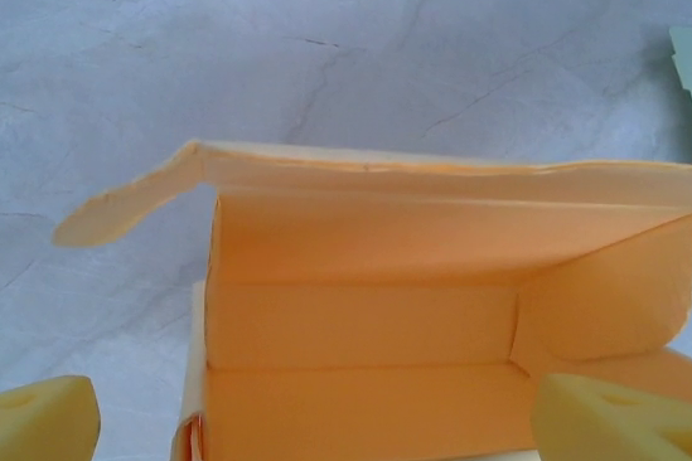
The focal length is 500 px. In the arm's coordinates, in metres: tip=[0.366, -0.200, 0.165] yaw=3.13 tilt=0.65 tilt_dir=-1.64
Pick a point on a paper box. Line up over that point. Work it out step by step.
Paper box: at (395, 297)
Spot straight below the gripper: (301, 350)
Error right in the picture ≈ 0.042 m
Error up in the picture ≈ 0.022 m
Picture right, in the arm's axes = (cos(yaw), sin(yaw)) = (cos(3.13), sin(3.13)) = (-1.000, 0.012)
Picture up, in the arm's axes = (-sin(yaw), cos(yaw)) = (-0.012, -1.000)
Move = error right × picture right + error up × picture up = 0.042 × (-1.000, 0.012) + 0.022 × (-0.012, -1.000) = (-0.042, -0.021) m
Target = tip + move = (0.366, -0.200) + (-0.042, -0.021) = (0.324, -0.221) m
Length of the move = √((-0.042)² + (-0.021)²) = 0.047 m
Lined up before moving (within 0.02 m)? 0.047 ≥ 0.02, so no
